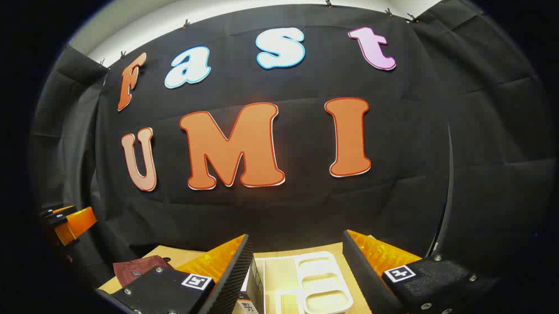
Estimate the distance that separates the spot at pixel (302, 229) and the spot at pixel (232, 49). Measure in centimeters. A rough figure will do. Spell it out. Eighty-nine centimetres
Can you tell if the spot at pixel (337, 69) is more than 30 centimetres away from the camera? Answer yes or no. Yes
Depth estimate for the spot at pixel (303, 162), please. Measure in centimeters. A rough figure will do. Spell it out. Sixty-one centimetres
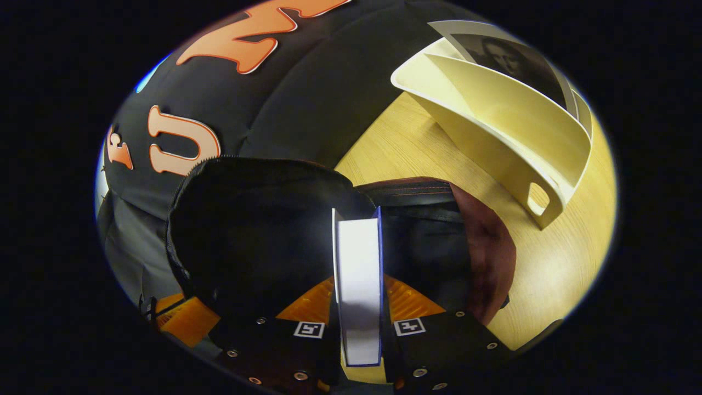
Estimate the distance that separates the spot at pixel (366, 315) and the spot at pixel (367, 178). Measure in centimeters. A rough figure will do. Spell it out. Forty-one centimetres
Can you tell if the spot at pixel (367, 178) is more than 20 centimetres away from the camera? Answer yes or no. Yes
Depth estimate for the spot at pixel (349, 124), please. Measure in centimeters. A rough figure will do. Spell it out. Fifty-two centimetres
